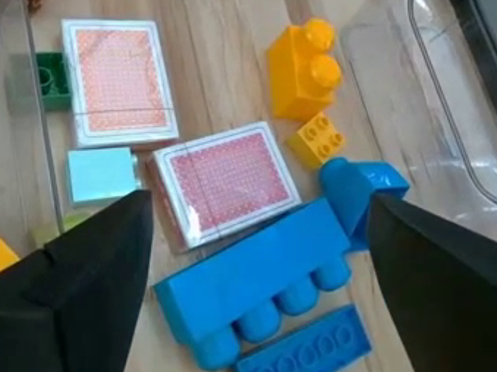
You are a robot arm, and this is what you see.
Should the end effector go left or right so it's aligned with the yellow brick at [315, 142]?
Right, no doubt.

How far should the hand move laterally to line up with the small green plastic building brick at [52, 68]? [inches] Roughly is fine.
5 inches left to line up with the small green plastic building brick at [52, 68].

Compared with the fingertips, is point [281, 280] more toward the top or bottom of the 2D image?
Point [281, 280] is closer to the bottom edge than the fingertips.

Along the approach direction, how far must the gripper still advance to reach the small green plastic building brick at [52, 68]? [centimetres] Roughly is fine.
21 centimetres from the fingertips.

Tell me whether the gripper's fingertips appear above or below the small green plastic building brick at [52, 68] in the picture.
In the picture, the gripper's fingertips are below the small green plastic building brick at [52, 68].

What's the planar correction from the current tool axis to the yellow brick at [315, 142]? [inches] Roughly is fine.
In the gripper's own frame, pointing the fingers straight at the yellow brick at [315, 142] calls for a shift of 2 inches right and 3 inches down.

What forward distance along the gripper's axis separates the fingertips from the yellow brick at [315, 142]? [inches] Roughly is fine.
Estimated 9 inches.

